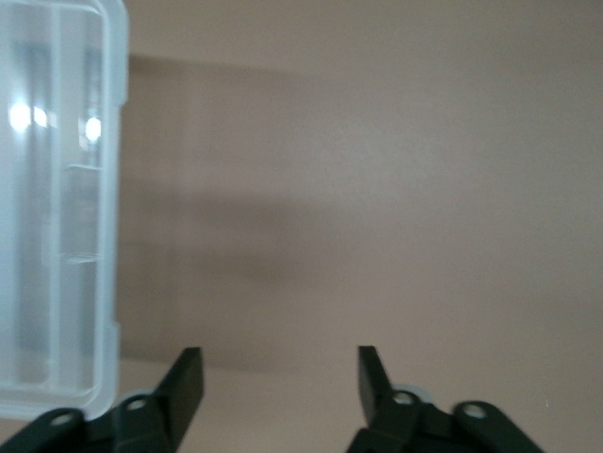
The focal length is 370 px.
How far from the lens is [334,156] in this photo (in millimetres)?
483

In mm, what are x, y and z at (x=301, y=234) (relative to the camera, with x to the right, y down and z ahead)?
(-4, 9, 496)

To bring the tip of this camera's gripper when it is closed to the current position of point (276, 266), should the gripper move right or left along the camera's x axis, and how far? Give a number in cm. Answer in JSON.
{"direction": "left", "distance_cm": 2.7}

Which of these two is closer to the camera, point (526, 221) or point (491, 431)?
point (491, 431)

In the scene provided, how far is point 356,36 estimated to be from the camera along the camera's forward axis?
0.466m

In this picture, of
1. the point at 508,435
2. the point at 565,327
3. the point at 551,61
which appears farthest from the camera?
the point at 565,327

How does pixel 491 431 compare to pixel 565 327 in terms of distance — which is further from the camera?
pixel 565 327

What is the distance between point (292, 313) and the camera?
1.664 feet

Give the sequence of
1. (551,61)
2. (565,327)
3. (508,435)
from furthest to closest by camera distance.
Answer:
(565,327) → (551,61) → (508,435)

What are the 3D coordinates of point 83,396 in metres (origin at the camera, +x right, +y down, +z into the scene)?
(-0.212, 0.162, 0.348)

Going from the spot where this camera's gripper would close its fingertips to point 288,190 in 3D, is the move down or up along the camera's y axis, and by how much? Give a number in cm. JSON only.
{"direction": "up", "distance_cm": 11.0}

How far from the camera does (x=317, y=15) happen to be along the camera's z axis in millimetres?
464

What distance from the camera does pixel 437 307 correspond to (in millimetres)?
502

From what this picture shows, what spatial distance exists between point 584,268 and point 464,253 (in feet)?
0.546

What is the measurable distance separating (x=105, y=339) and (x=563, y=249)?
563 mm

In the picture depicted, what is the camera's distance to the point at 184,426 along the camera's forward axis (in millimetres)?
132

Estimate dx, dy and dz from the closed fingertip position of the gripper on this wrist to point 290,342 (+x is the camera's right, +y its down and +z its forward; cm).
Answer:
(-0.8, 10.0, 34.8)

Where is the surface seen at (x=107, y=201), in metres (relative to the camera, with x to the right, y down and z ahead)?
(-0.175, -0.024, 0.324)

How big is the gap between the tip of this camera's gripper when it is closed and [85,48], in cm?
32.8

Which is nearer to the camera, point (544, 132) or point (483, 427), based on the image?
point (483, 427)

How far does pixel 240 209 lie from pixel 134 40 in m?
0.260

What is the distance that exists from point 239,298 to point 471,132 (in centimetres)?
38.2

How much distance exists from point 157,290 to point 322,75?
36.6 centimetres

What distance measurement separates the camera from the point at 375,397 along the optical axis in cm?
11.8

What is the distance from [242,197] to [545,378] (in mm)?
496

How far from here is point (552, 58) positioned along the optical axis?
18.22 inches

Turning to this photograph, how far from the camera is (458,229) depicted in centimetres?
49.0
